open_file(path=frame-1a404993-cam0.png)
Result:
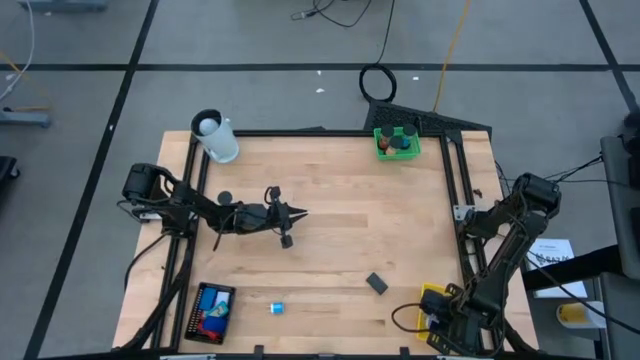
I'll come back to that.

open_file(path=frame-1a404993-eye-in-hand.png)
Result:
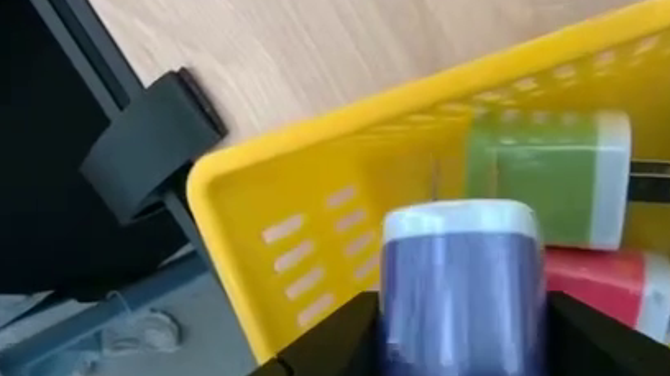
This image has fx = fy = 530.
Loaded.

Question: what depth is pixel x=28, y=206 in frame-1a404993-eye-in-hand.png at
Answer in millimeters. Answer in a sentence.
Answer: Relative to the camera, pixel x=28, y=206 in frame-1a404993-eye-in-hand.png sits at a depth of 425 mm.

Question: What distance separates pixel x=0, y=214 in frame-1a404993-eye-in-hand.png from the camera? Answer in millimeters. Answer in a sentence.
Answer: Pixel x=0, y=214 in frame-1a404993-eye-in-hand.png lies at roughly 423 mm from the camera.

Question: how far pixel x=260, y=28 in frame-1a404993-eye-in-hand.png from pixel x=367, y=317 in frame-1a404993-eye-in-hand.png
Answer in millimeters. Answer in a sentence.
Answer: Taking depth into account, pixel x=260, y=28 in frame-1a404993-eye-in-hand.png and pixel x=367, y=317 in frame-1a404993-eye-in-hand.png are 112 mm apart.

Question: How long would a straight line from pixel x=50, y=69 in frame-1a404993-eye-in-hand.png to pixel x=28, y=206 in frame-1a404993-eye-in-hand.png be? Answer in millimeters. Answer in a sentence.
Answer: The estimated distance from pixel x=28, y=206 in frame-1a404993-eye-in-hand.png to pixel x=50, y=69 in frame-1a404993-eye-in-hand.png is 106 mm.

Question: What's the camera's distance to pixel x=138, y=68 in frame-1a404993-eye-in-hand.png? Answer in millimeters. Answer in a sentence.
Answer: In camera coordinates, pixel x=138, y=68 in frame-1a404993-eye-in-hand.png has a depth of 195 mm.

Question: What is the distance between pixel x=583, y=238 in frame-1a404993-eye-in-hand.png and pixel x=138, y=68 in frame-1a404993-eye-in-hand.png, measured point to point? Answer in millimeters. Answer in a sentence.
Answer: Measured point to point, pixel x=583, y=238 in frame-1a404993-eye-in-hand.png and pixel x=138, y=68 in frame-1a404993-eye-in-hand.png are 157 mm apart.

